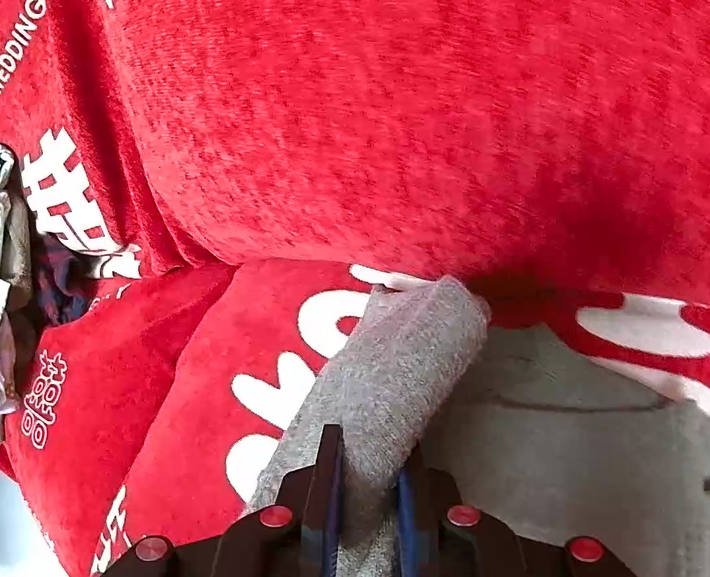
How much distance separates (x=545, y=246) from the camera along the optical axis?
195 mm

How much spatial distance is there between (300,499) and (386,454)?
3.7cm

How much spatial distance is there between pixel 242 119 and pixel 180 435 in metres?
0.287

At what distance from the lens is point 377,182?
0.207 metres

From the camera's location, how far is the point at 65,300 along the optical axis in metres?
0.599

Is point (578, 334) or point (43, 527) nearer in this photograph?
point (578, 334)

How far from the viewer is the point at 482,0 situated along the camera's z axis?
0.388 feet

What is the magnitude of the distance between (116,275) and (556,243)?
642 millimetres

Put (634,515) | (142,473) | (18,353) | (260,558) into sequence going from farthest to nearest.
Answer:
(18,353)
(142,473)
(634,515)
(260,558)

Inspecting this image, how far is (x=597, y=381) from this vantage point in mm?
198

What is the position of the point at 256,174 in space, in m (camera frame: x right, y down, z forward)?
(-0.062, -0.073, 0.246)

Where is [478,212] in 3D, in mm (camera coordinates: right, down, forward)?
(61, -39, 193)

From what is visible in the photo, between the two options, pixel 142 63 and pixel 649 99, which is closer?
pixel 649 99

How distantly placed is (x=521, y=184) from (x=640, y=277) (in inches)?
3.47

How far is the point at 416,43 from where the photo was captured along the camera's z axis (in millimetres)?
143

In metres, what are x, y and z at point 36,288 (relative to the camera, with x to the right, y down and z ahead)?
(-0.618, -0.021, 0.613)

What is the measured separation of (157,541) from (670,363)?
268 mm

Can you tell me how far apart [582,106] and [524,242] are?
8.6cm

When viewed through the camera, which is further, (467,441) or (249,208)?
(249,208)

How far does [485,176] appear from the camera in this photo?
17.5 cm

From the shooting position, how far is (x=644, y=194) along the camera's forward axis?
0.137 m

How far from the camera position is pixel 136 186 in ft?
1.277

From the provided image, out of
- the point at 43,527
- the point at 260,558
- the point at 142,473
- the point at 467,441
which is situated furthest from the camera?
the point at 43,527
